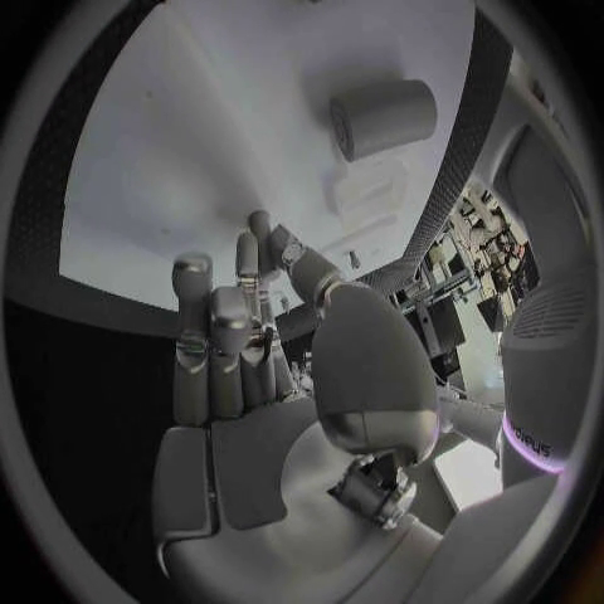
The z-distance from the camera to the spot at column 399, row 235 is 23.6 centimetres.
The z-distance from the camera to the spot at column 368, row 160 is 11.4 centimetres.
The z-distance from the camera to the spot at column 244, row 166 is 9.3 centimetres.
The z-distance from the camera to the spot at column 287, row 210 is 14.2 centimetres.
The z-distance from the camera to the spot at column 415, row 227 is 23.8 centimetres.
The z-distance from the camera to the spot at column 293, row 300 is 33.6 centimetres.
